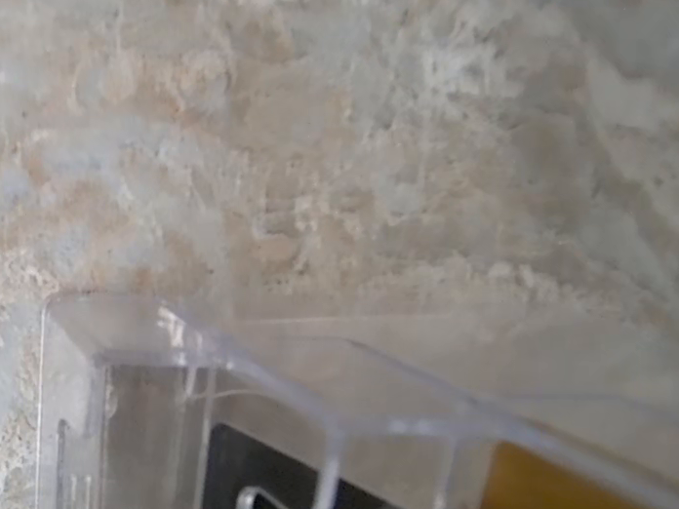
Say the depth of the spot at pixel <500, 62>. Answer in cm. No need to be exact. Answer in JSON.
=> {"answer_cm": 15}
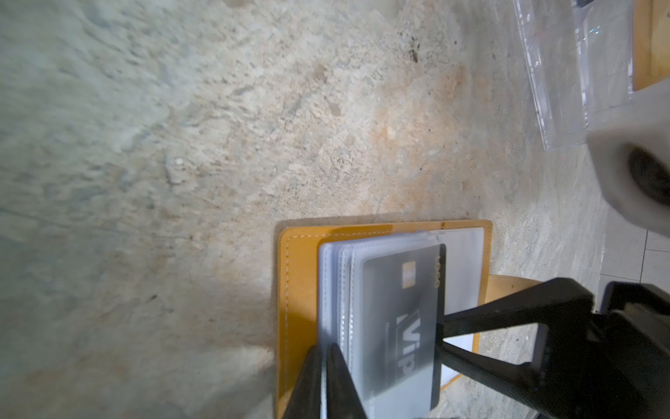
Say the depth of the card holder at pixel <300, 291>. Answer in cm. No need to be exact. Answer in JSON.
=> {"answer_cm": 9}
